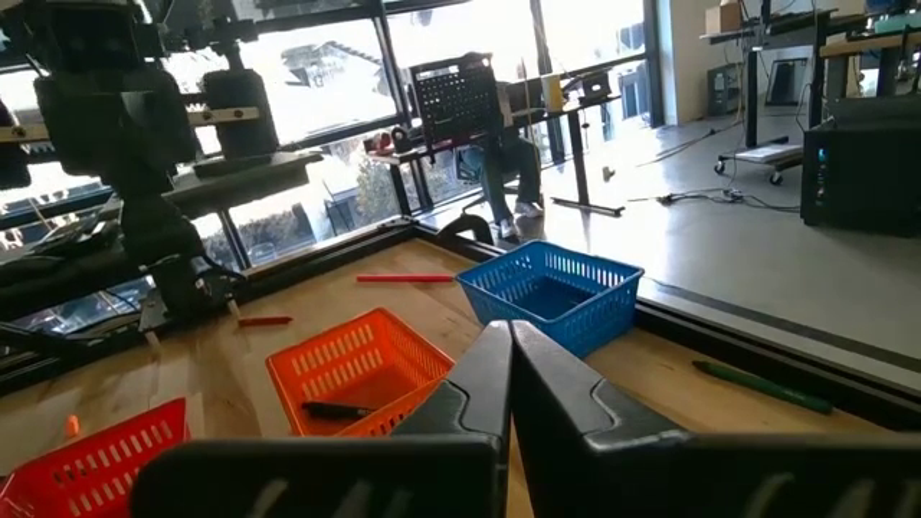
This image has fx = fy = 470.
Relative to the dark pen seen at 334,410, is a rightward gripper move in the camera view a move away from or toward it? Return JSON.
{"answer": "away from"}
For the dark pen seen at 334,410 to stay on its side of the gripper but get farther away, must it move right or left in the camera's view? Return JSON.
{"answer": "left"}
